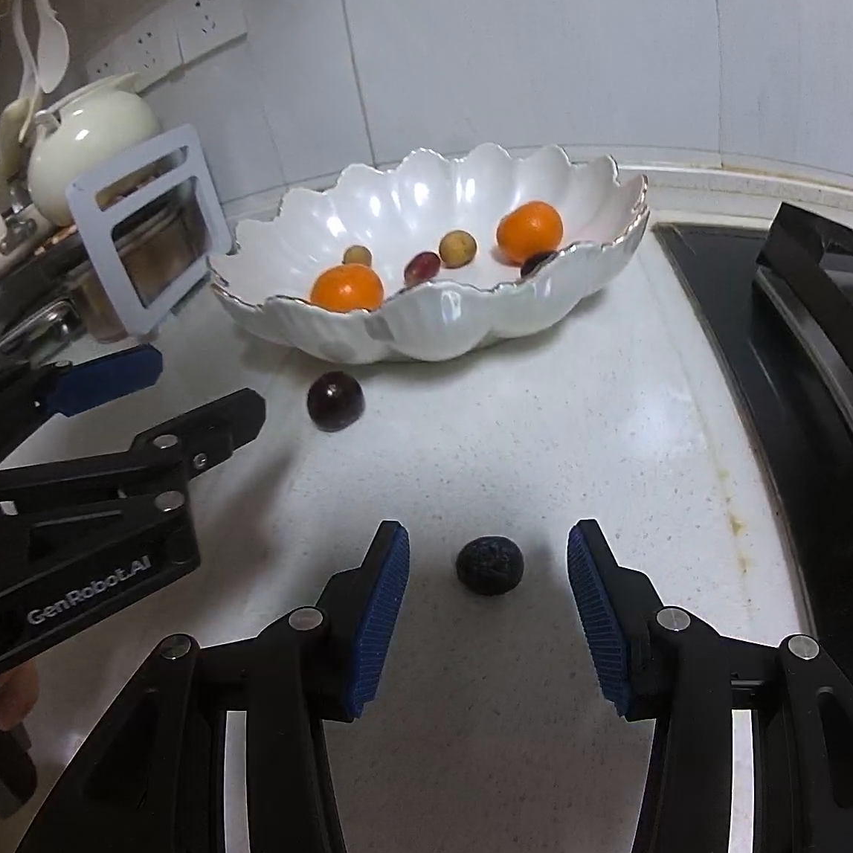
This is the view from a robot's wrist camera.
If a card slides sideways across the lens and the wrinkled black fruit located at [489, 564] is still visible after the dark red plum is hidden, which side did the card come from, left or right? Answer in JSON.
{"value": "left"}
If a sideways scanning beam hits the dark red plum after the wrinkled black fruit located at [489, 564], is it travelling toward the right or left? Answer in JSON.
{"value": "left"}
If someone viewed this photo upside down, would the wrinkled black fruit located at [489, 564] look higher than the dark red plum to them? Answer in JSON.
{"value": "yes"}
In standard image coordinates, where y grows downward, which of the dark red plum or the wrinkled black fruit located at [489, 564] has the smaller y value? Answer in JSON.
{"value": "the dark red plum"}
